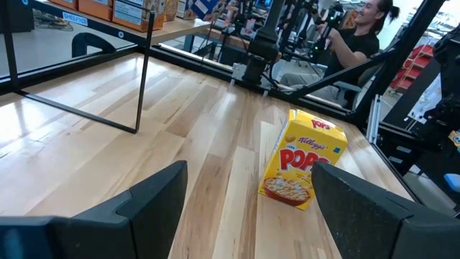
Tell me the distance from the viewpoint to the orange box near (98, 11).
30.1 centimeters
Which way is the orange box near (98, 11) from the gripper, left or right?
left
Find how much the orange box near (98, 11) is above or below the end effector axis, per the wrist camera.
up by 10.0 centimeters
